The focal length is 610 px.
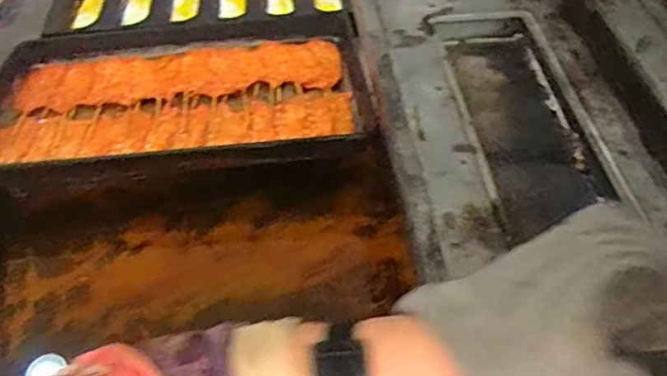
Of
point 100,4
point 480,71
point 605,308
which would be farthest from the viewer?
point 100,4

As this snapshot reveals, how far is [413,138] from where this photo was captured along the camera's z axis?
0.662 metres

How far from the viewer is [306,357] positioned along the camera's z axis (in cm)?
36.4

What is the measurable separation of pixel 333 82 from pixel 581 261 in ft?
2.376

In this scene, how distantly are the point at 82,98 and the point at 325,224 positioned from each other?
0.457 metres

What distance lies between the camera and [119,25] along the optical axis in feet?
3.825

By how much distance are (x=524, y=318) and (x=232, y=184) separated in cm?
57.9

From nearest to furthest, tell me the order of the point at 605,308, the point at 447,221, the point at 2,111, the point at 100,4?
the point at 605,308 → the point at 447,221 → the point at 2,111 → the point at 100,4

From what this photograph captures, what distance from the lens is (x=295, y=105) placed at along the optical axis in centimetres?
96.3

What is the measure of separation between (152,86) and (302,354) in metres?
0.785

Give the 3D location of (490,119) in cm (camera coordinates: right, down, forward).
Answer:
(18.7, -8.2, 73.9)

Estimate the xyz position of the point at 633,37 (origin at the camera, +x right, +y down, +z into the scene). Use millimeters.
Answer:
(381, -191, 799)

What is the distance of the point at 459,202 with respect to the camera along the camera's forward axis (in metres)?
0.611

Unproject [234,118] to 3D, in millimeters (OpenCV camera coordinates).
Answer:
(-152, -106, 926)

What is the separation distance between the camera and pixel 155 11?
1.236 metres

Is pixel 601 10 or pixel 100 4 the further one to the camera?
pixel 100 4

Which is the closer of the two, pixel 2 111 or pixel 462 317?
pixel 462 317

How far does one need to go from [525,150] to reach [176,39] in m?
0.694

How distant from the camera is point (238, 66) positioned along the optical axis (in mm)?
1064

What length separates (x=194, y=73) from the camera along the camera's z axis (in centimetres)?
106.2

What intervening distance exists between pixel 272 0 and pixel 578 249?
3.311 ft

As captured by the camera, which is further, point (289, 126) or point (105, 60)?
point (105, 60)

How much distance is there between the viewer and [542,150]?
0.751 metres
